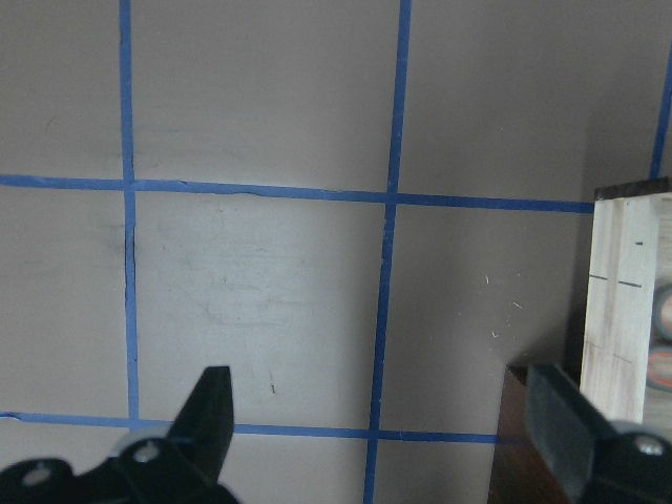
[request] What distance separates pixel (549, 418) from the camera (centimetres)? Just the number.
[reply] 13
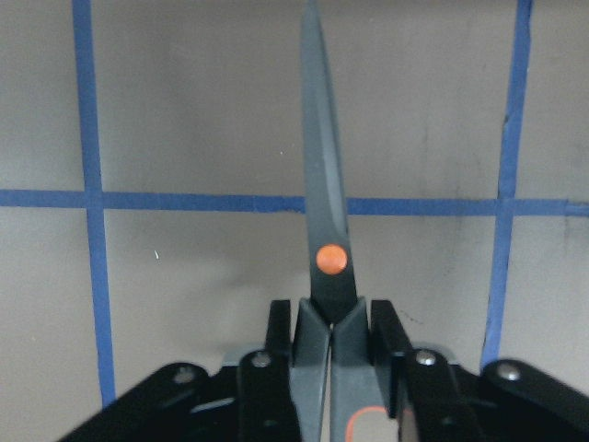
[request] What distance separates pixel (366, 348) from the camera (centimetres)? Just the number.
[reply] 14
